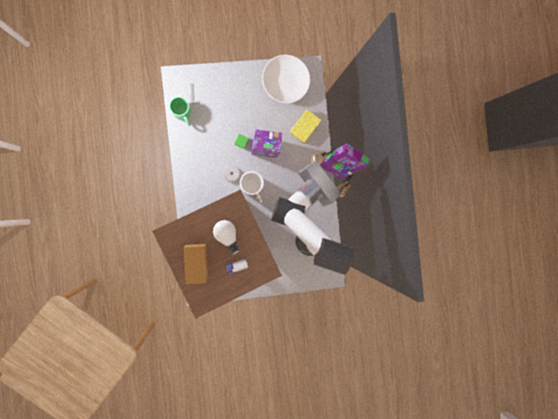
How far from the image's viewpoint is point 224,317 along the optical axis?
7.562ft

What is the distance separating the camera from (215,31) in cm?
229.0

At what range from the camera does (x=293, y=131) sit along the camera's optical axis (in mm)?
1564

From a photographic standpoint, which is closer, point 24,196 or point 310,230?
point 310,230

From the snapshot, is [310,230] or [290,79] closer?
[310,230]

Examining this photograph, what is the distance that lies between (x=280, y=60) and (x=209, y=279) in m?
0.897

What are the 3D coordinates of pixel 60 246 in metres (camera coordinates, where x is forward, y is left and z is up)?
(2.217, 1.140, -0.194)

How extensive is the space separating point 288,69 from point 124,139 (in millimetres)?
1085

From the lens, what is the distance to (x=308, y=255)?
1.573m

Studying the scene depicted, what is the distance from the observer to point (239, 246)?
1.073 meters

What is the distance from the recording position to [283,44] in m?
2.327

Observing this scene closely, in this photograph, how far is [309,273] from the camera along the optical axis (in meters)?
1.607

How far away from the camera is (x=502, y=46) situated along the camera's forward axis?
8.048 feet

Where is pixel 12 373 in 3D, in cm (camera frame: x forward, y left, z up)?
(176.2, 110.1, -68.0)

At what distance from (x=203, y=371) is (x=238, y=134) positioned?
139.5cm

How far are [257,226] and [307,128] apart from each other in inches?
24.47

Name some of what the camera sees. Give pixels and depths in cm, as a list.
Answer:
- sponge (305,126): 156.8 cm
- mug (180,109): 155.1 cm
- box (344,161): 144.7 cm
